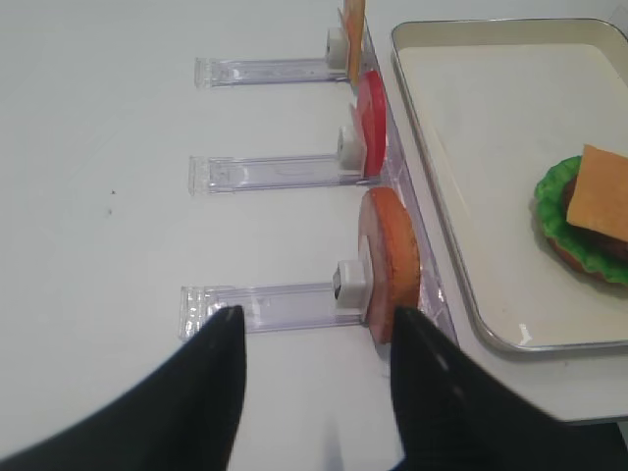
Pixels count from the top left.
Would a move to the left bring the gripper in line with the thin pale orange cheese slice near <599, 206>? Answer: No
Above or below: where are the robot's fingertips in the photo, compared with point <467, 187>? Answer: Below
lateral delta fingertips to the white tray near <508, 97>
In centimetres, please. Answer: Right 19.4cm
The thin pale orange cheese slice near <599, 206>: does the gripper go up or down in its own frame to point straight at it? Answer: Down
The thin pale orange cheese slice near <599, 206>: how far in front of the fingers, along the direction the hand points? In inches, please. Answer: 8.3in
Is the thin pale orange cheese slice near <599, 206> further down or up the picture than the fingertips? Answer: Up
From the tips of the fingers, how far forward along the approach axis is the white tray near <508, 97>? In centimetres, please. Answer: 38.3cm
